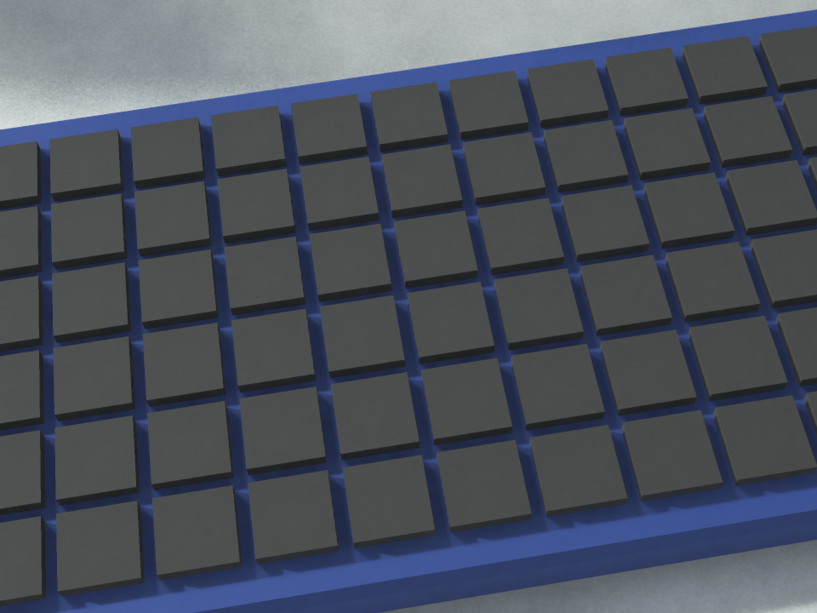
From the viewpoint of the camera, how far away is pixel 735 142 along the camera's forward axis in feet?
0.974

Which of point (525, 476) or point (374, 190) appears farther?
point (374, 190)

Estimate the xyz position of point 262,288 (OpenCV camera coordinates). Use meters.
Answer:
(-0.032, -0.004, 0.282)

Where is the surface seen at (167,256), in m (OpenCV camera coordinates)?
(-0.053, -0.011, 0.287)

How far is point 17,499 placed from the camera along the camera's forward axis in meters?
0.259

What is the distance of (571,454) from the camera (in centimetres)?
25.9

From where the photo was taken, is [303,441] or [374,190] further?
[374,190]

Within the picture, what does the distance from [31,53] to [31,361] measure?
10.5 cm

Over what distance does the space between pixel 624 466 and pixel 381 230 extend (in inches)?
2.94

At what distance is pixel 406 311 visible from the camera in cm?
28.1

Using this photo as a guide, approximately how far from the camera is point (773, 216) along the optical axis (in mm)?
286

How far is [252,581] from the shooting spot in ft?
0.824

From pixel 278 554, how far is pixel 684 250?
0.356 feet

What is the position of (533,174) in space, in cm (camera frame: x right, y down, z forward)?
(2.8, -3.0, 29.5)

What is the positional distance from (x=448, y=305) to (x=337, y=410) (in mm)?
34

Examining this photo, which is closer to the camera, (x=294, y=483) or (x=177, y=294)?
(x=294, y=483)

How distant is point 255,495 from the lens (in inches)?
10.12

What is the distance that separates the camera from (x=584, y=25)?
13.38 inches

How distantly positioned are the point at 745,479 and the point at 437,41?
0.145 m

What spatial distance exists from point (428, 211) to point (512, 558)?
83 millimetres

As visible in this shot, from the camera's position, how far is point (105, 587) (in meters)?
0.251
